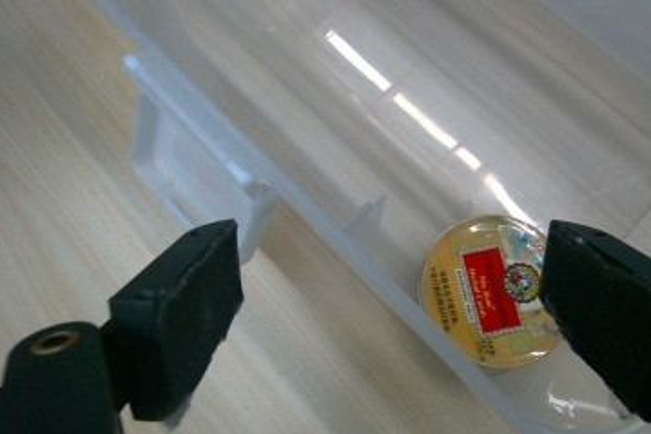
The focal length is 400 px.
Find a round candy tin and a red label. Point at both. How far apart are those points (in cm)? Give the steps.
Round candy tin: pixel (477, 289), depth ≈ 17.8 cm
Red label: pixel (483, 264), depth ≈ 18.2 cm
Offset in the image plane ≈ 1.2 cm
Depth offset = 18.2 - 17.8 = 0.4 cm
Straight-line distance = √(offset in the image plane² + depth offset²) = √(1.2² + 0.4²) = 1.3 cm
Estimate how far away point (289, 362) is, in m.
0.197
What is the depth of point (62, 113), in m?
0.232
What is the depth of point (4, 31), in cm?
24.7
